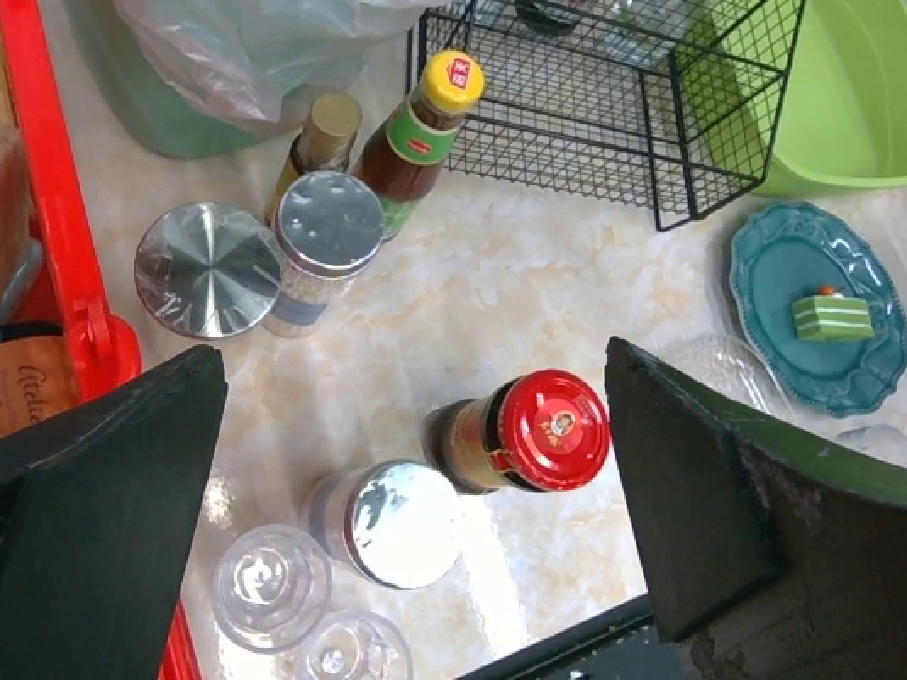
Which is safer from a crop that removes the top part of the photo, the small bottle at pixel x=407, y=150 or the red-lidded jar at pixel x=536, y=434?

The red-lidded jar.

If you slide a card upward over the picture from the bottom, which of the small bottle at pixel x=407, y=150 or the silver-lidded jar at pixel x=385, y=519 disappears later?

The small bottle.

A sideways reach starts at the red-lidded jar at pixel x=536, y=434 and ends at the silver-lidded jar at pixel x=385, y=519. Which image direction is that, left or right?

Left.

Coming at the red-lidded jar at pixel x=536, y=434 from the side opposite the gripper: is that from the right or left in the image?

Right.

